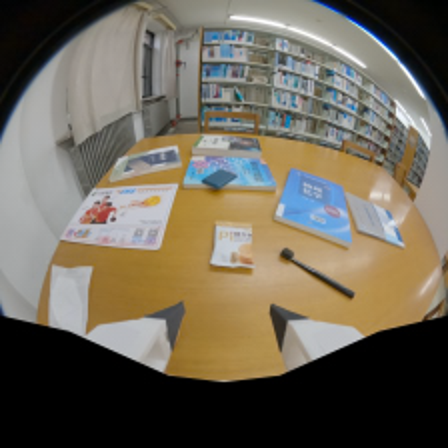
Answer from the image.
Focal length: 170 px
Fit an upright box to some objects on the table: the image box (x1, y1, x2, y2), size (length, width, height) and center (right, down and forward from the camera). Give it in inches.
- black toothbrush: [280, 248, 354, 298], [6.9, 1.0, 0.6], [7.0, 3.8, 11.0] in

